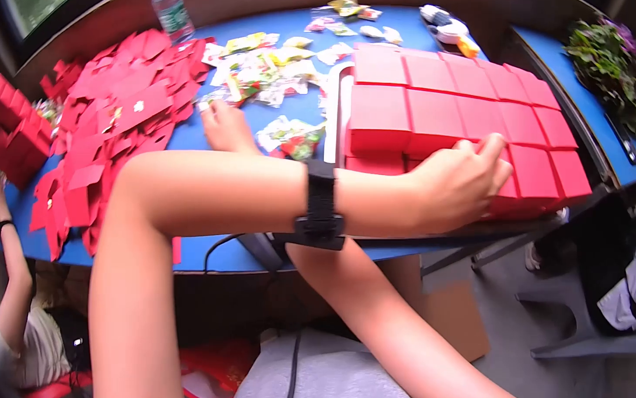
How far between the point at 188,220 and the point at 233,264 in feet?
0.531

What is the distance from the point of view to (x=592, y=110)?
1.273 feet

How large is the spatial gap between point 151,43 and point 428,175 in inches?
27.90

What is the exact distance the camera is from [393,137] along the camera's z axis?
11.23 inches

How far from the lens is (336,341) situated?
0.391m

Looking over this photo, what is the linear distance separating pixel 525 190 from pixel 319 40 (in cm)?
47.0

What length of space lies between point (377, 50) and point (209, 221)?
0.308 metres

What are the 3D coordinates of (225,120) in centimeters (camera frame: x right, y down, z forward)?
(-12.6, -10.2, 33.6)

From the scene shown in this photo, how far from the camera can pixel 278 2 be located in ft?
1.765

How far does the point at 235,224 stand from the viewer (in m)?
0.180

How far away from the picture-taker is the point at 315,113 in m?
0.409

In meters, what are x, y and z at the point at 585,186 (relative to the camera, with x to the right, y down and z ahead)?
(0.365, -0.008, 0.233)

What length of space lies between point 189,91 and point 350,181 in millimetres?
390

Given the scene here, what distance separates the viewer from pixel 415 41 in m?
0.477

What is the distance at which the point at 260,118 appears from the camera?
0.410 m

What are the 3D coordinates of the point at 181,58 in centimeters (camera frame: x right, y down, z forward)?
(-30.1, -28.6, 46.2)

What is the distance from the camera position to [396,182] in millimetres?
201

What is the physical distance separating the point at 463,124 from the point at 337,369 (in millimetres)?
311
